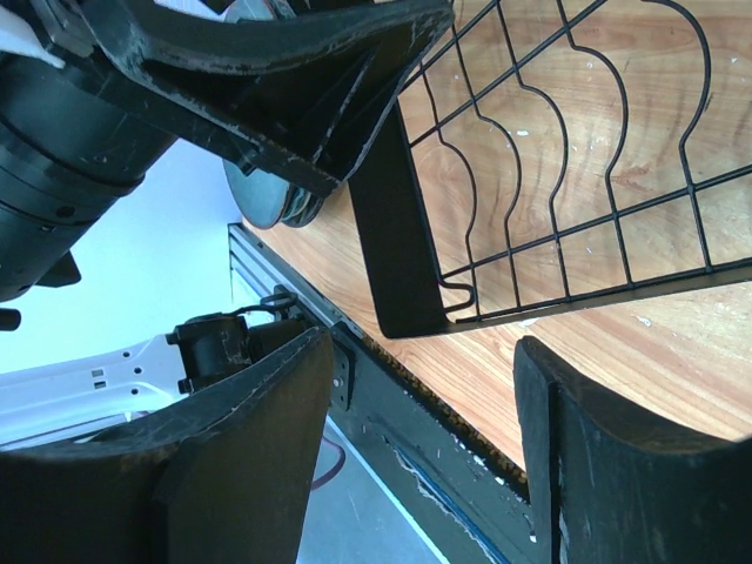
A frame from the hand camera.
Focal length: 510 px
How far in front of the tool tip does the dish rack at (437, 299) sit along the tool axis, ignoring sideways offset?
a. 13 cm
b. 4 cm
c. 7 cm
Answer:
a.
